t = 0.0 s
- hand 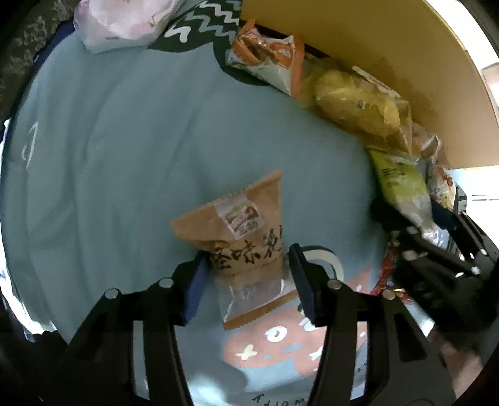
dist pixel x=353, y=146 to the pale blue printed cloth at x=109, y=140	16.8 centimeters
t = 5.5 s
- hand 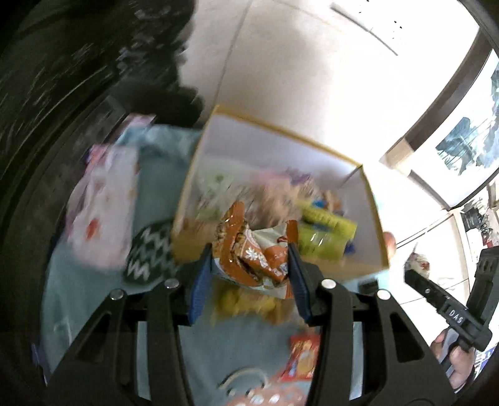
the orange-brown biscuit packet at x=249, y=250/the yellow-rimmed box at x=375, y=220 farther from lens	the yellow-rimmed box
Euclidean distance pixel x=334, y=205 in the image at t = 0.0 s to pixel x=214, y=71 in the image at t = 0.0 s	12.1 centimeters
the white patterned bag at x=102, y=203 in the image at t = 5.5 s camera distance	20.0 centimeters
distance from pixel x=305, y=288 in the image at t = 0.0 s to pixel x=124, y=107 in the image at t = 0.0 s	15.1 centimeters
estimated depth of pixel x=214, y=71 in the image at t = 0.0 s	10.8 centimeters
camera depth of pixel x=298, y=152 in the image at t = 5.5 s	35.0 centimeters
